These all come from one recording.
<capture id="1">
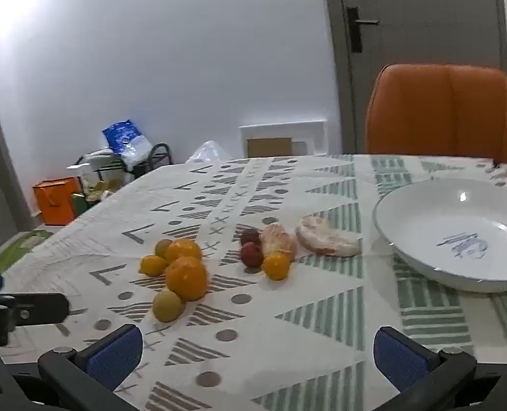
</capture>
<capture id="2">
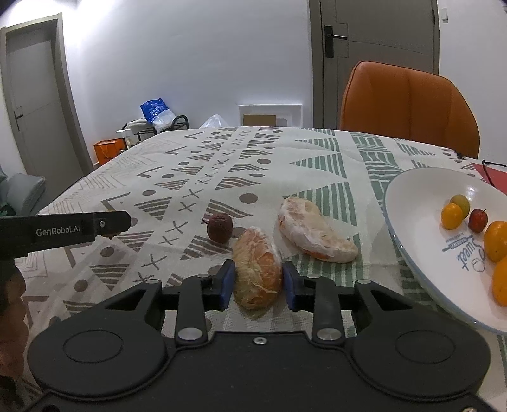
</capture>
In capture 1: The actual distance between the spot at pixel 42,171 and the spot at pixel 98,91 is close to 93 cm.
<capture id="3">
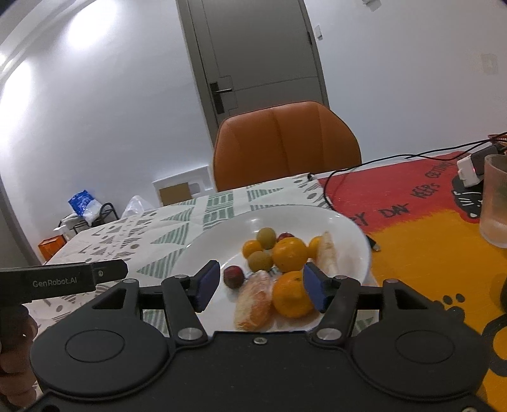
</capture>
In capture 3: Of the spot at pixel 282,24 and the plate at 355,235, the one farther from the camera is the spot at pixel 282,24.
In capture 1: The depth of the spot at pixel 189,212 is 51 cm.
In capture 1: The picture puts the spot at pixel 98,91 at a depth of 213 cm.
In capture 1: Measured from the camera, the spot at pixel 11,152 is 242 cm away.
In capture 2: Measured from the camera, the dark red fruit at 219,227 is 20 cm away.
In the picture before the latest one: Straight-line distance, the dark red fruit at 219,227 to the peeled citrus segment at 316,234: 8 cm.
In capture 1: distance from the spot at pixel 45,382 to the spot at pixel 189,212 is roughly 44 cm
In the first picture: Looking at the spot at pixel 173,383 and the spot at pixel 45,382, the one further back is the spot at pixel 173,383.
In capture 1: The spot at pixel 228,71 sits 187 cm from the camera.
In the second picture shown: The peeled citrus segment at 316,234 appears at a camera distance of 18 cm.
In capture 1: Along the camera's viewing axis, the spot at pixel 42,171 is 256 cm out.
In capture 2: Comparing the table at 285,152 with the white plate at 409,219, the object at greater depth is the table.
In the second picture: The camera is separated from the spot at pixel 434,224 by 19 cm.
